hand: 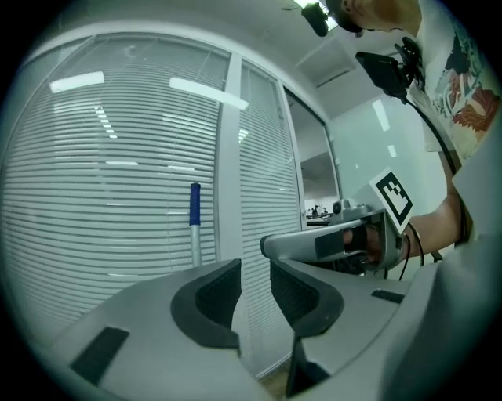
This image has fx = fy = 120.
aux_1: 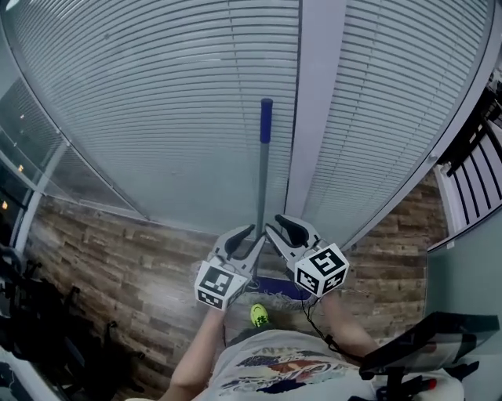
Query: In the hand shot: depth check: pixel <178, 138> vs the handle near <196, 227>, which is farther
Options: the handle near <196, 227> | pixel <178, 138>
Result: pixel <178, 138>
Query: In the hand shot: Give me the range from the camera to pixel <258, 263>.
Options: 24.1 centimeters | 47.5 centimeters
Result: 47.5 centimeters
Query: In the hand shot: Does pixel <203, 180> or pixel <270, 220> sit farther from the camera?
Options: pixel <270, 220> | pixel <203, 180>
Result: pixel <270, 220>
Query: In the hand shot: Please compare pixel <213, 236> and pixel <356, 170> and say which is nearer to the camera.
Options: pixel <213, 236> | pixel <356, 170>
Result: pixel <213, 236>
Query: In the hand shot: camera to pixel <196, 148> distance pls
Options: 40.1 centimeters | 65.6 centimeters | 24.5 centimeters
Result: 40.1 centimeters
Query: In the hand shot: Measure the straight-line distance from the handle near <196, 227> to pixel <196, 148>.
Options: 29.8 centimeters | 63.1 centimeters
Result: 29.8 centimeters
